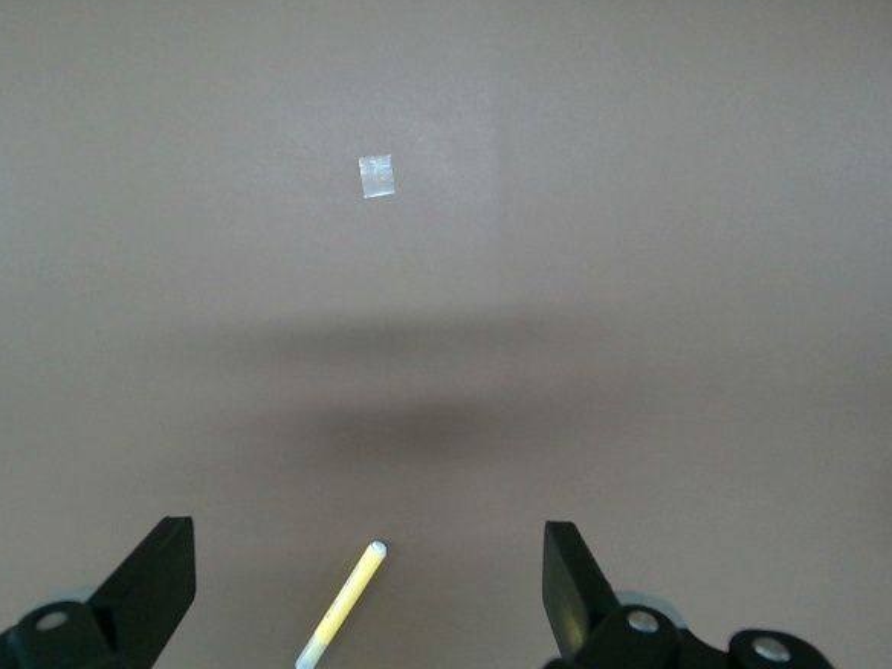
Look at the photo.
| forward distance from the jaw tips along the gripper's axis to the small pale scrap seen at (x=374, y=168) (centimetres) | 29.4 |
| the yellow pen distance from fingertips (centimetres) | 34.7 |
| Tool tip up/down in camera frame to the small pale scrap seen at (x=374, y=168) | up |
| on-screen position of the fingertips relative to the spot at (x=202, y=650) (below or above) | above |
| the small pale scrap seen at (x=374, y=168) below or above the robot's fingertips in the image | above |
